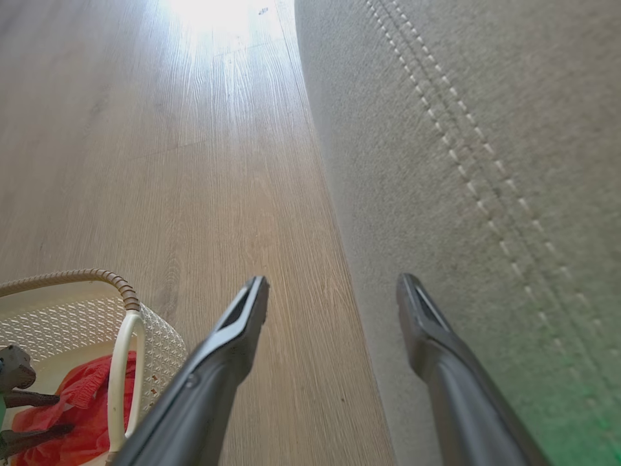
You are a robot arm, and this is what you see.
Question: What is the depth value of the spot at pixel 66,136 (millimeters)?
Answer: 683 millimeters

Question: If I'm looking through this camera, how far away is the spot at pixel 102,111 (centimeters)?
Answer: 70.5 centimeters

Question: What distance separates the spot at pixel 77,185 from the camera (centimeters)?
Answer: 59.7 centimeters

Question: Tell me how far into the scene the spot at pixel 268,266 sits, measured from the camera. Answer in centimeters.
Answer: 44.2 centimeters

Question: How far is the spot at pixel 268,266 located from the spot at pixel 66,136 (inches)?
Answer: 22.5 inches

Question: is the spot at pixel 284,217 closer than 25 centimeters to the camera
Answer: No

